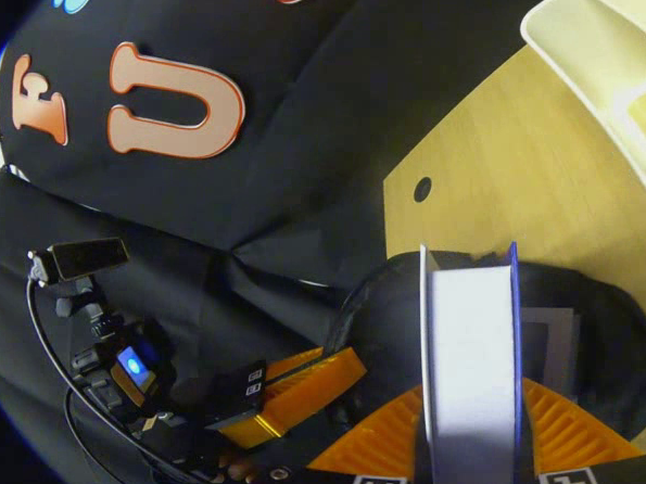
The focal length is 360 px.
Query: Answer this for the image: the book at column 472, row 383 closer to the camera than pixel column 391, row 113? True or false?
Result: True
Query: Answer this for the image: pixel column 186, row 238 closer to the camera than pixel column 558, row 396? True or false?
Result: False
Query: Answer this for the image: pixel column 571, row 296 closer to the camera than pixel column 305, row 93? True or false?
Result: True
Query: Answer this for the image: pixel column 535, row 122 closer to the camera than pixel column 389, row 223? True or false?
Result: True
Query: how far between the book at column 472, row 383 and pixel column 389, row 223
Report lengths in meters.
Result: 0.694 m
